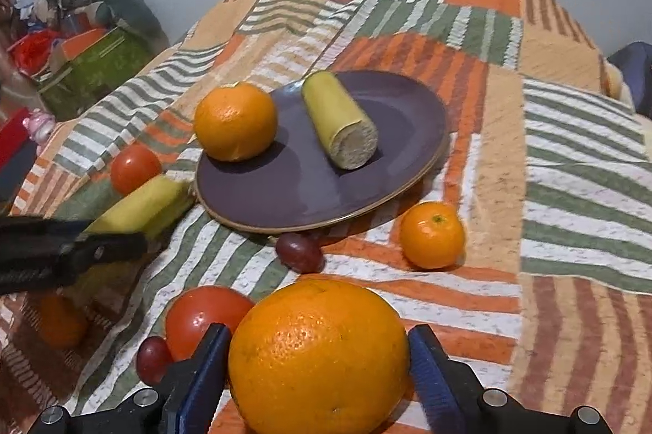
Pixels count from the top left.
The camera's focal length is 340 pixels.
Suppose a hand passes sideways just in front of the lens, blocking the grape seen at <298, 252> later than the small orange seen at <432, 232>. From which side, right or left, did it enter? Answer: right
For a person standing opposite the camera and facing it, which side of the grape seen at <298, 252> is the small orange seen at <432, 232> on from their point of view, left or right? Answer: left
